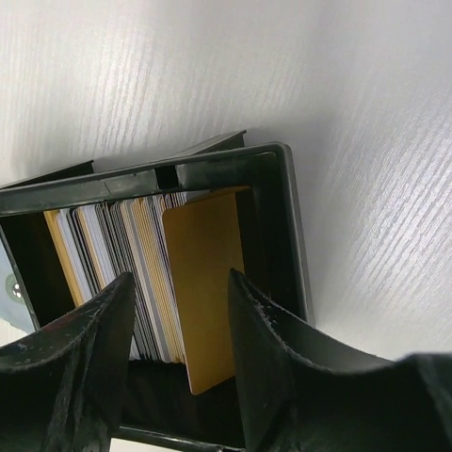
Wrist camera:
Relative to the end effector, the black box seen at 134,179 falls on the left.
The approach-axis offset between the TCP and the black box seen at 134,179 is 1.1 cm.
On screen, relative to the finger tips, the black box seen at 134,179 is higher.
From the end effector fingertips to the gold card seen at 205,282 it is 1.0 cm.
